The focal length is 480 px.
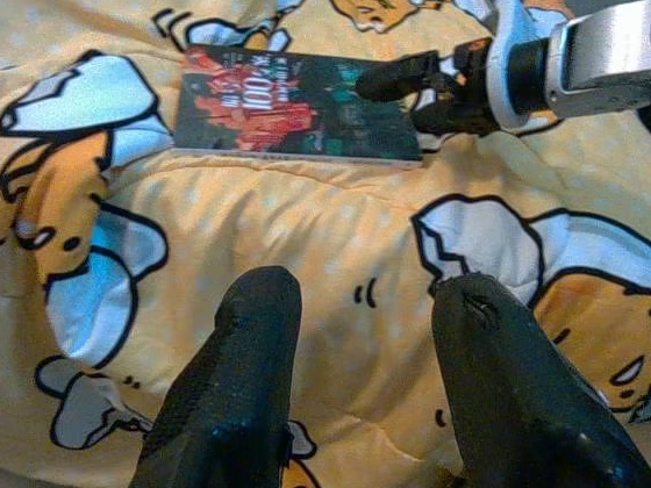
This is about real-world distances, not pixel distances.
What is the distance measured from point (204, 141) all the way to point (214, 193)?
51mm

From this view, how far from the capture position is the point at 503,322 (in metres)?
0.08

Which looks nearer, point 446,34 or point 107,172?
point 107,172

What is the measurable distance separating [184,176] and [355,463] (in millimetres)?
297

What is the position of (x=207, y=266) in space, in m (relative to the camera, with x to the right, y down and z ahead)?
(-0.088, 0.018, 0.353)

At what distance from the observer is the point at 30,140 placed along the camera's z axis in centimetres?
33.2

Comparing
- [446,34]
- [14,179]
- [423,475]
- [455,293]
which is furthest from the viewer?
[446,34]

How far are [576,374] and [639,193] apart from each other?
43.2 centimetres

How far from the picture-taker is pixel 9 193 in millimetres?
328

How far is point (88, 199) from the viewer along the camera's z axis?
325 millimetres

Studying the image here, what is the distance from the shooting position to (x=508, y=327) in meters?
0.07

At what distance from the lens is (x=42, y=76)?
37.9 centimetres

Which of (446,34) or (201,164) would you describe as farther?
(446,34)

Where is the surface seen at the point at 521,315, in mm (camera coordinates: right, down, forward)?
(33, 12, 79)

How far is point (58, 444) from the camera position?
0.47 meters

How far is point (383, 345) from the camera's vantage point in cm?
36.5

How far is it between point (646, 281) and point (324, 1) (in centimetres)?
46.3

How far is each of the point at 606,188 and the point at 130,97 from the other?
15.96 inches

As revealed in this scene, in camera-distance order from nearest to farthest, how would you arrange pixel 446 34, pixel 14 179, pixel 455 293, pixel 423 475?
pixel 455 293
pixel 14 179
pixel 423 475
pixel 446 34

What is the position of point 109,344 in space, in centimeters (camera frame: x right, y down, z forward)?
(-16.1, 7.6, 35.2)

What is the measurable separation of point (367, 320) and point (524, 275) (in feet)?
0.40

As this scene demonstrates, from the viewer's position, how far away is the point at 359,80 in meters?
0.41
